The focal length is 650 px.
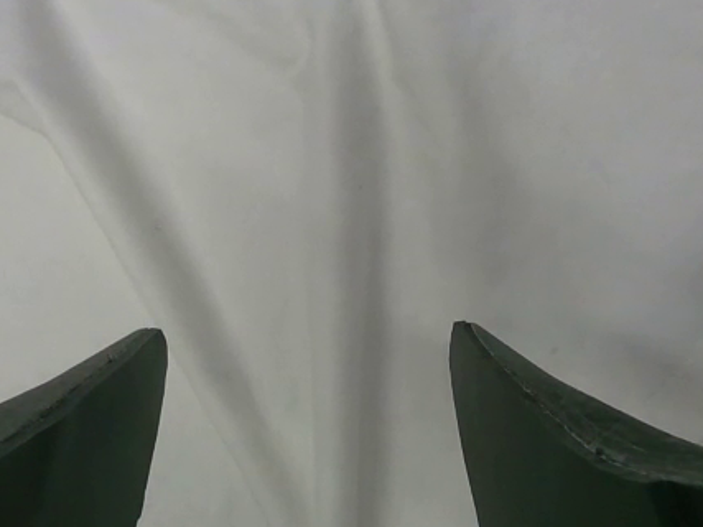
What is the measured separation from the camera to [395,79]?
0.783 ft

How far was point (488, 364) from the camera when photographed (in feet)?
0.39

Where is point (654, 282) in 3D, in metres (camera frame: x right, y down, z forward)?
(0.104, 0.006, 0.226)

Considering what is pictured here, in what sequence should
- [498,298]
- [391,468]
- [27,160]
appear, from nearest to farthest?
[498,298]
[391,468]
[27,160]

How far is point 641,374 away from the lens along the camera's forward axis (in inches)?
9.13

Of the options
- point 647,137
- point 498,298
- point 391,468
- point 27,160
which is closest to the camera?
point 647,137

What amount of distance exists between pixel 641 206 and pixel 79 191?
22.8 centimetres

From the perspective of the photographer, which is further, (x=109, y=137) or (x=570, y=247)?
(x=109, y=137)

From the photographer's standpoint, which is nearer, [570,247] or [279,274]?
[570,247]

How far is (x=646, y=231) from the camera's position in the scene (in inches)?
8.84

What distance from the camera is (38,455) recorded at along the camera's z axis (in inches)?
3.32

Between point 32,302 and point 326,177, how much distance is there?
15.9 cm

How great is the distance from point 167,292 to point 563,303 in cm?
16.2

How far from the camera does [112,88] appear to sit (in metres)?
0.27

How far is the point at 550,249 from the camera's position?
23.4cm

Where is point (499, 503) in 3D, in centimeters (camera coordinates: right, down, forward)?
(2.5, 4.0, 11.1)

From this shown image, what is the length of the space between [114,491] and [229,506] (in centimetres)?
18.9

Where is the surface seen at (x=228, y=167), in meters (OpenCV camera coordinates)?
(-0.050, -0.039, 0.262)

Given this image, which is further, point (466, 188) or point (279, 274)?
point (279, 274)

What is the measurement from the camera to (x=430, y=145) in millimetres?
239

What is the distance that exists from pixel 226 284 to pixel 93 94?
0.10 meters

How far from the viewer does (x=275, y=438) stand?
276 mm

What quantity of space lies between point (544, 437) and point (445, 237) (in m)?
0.16
